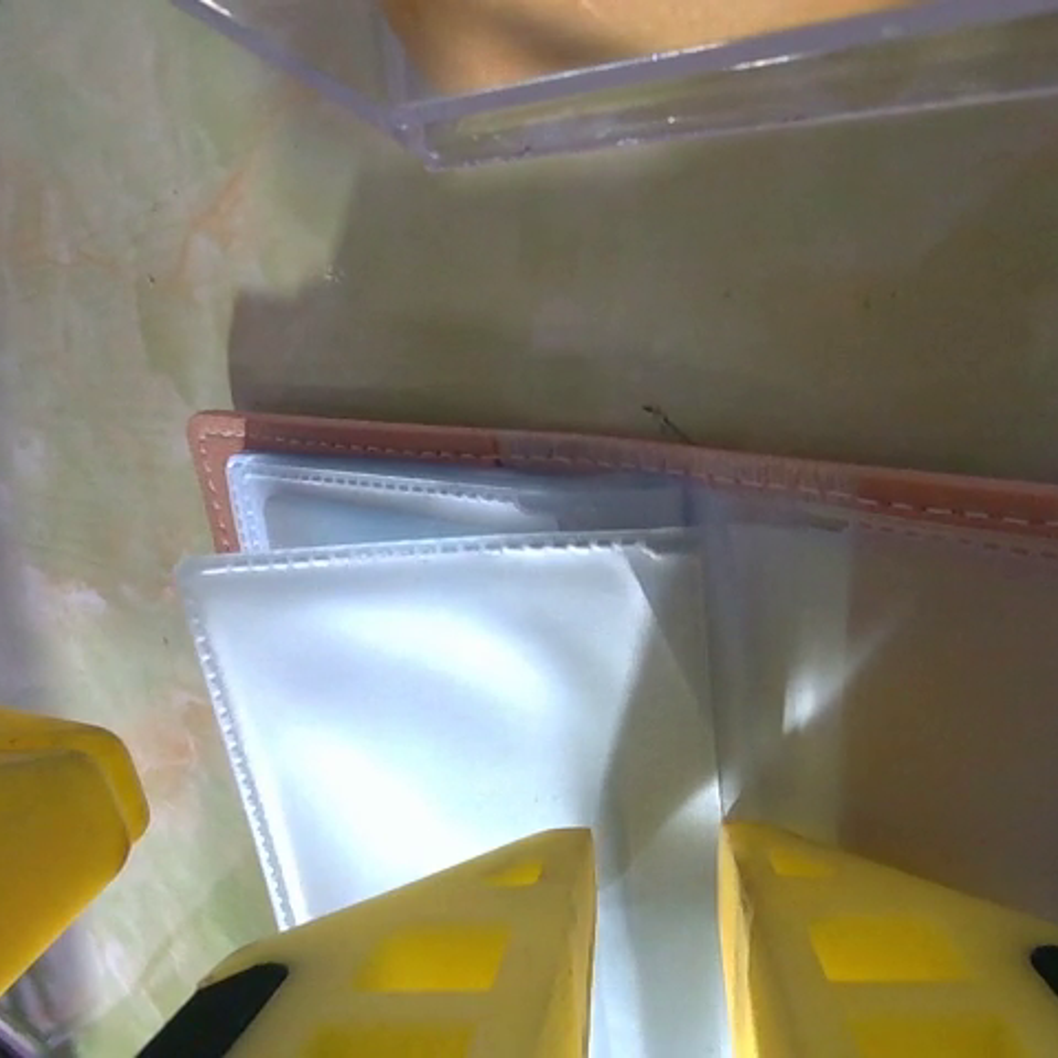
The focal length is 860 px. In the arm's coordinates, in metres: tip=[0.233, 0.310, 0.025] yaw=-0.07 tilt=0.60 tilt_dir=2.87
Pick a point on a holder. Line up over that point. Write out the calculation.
Holder: pixel (922, 490)
Going straight down, the gripper lands at: (679, 843)
Offset right in the image ≈ 0.022 m
Offset up in the image ≈ 0.042 m
Image right, in the arm's axes = (cos(yaw), sin(yaw)) = (cos(-0.07), sin(-0.07)) = (0.998, -0.070)
Image up, in the arm's axes = (-sin(yaw), cos(yaw)) = (0.070, 0.998)
Move = offset right × image right + offset up × image up = 0.022 × (0.998, -0.070) + 0.042 × (0.070, 0.998) = (0.025, 0.040) m
Goal = tip + move = (0.233, 0.310) + (0.025, 0.040) = (0.258, 0.350) m
Distance to move = √(0.025² + 0.040²) = 0.047 m
Already lined up (within 0.02 m)? 0.047 ≥ 0.02, so no
